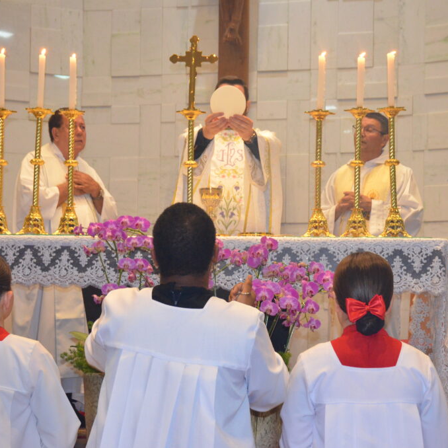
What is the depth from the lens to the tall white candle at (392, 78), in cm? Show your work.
Edges: (392, 50), (391, 106)
Actual size across the line of sight ~ 30.5 cm
Size in the image = sqrt((392 - 391)**2 + (106 - 50)**2) = 56 px
Focal length ~ 780 px
Distance = focal length * actual size / size in the image = 780 * 30.5 / 56 = 424.8 cm
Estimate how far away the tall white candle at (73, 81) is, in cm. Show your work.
Edges: (73, 53), (73, 109)
Actual size across the line of sight ~ 32.3 cm
Size in the image = 109 - 53 = 56 px
Distance = focal length * actual size / size in the image = 780 * 32.3 / 56 = 449.9 cm
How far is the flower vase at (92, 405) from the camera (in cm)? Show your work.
Edges: (87, 373), (87, 437)
Actual size across the line of sight ~ 29.8 cm
Size in the image = 437 - 373 = 64 px
Distance = focal length * actual size / size in the image = 780 * 29.8 / 64 = 363.2 cm
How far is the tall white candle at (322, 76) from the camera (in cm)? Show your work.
Edges: (322, 51), (320, 109)
Actual size across the line of sight ~ 32.5 cm
Size in the image = sqrt((322 - 320)**2 + (109 - 51)**2) = 58 px
Distance = focal length * actual size / size in the image = 780 * 32.5 / 58 = 437.1 cm
